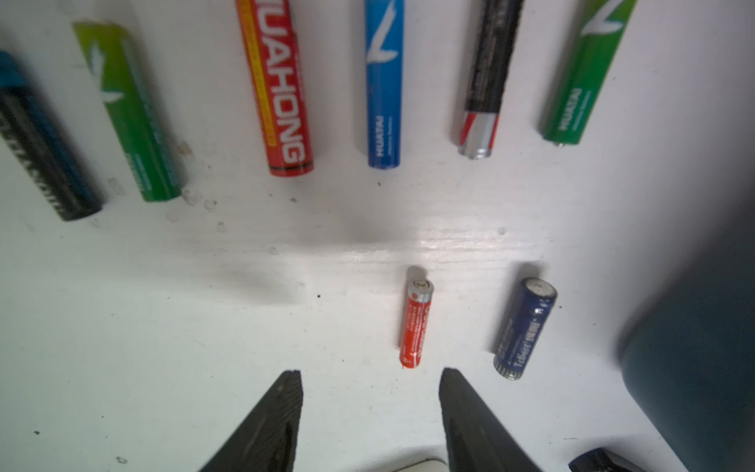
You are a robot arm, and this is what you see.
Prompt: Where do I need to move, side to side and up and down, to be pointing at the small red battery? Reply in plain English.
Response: Shift 18 mm right and 6 mm up.

